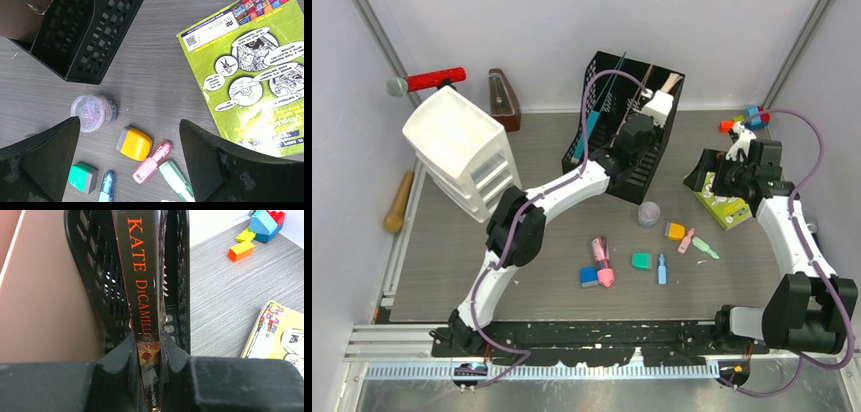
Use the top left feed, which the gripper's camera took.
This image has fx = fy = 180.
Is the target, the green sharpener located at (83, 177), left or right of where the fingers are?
left
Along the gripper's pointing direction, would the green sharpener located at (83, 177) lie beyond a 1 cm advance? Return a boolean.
true
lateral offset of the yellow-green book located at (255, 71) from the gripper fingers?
6 in to the right
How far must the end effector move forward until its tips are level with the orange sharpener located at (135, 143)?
2 in
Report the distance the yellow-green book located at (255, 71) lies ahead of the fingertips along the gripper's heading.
4 in
